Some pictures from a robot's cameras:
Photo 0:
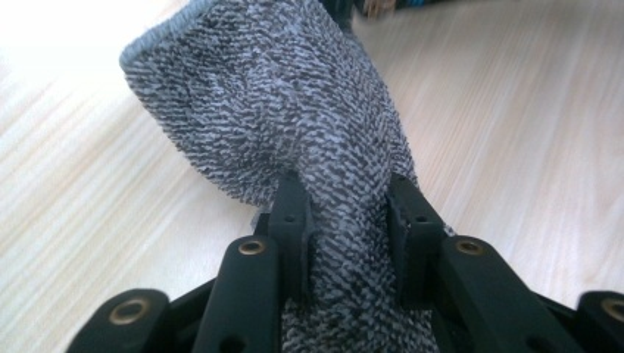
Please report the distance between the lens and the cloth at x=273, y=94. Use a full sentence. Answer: Measured from the camera, the cloth at x=273, y=94 is 0.102 m away.
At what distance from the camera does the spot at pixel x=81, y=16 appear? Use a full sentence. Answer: In camera coordinates, the spot at pixel x=81, y=16 has a depth of 0.198 m.
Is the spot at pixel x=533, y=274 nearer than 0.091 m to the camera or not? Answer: no
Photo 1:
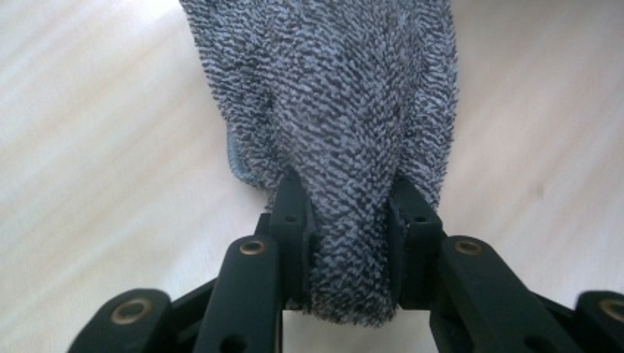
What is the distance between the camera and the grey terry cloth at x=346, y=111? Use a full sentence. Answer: Looking through the camera, the grey terry cloth at x=346, y=111 is about 0.084 m away.
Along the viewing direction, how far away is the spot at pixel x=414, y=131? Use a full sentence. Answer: The spot at pixel x=414, y=131 is at a depth of 0.100 m.
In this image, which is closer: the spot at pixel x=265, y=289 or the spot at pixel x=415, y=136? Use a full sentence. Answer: The spot at pixel x=265, y=289 and the spot at pixel x=415, y=136 differ in depth, and the closer of them is the spot at pixel x=265, y=289.
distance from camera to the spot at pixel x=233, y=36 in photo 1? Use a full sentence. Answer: The spot at pixel x=233, y=36 in photo 1 is at a depth of 0.096 m.
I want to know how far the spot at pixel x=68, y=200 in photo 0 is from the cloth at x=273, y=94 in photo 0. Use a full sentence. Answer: The Euclidean distance from the spot at pixel x=68, y=200 in photo 0 to the cloth at x=273, y=94 in photo 0 measures 0.130 m.
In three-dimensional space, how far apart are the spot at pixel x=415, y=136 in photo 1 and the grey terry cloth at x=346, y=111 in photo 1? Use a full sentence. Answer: The real-world distance between the spot at pixel x=415, y=136 in photo 1 and the grey terry cloth at x=346, y=111 in photo 1 is approximately 0.028 m.
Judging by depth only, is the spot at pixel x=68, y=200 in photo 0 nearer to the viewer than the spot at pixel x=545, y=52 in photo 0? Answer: yes
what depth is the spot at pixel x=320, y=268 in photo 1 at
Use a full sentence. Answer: The scene depth at the spot at pixel x=320, y=268 in photo 1 is 0.082 m.
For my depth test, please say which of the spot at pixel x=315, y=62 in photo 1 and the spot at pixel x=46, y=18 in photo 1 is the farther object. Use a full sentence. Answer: Of the spot at pixel x=315, y=62 in photo 1 and the spot at pixel x=46, y=18 in photo 1, the camera is farther from the spot at pixel x=46, y=18 in photo 1.
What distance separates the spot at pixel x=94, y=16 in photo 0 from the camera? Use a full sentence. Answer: Measured from the camera, the spot at pixel x=94, y=16 in photo 0 is 0.198 m away.
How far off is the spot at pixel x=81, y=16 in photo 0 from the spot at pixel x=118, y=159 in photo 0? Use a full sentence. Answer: A straight line from the spot at pixel x=118, y=159 in photo 0 to the spot at pixel x=81, y=16 in photo 0 would be 0.104 m long.
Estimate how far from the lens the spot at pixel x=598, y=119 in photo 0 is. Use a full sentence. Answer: The spot at pixel x=598, y=119 in photo 0 has a depth from the camera of 0.193 m.
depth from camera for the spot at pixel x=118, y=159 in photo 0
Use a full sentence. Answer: Along the camera's viewing axis, the spot at pixel x=118, y=159 in photo 0 is 0.168 m out.
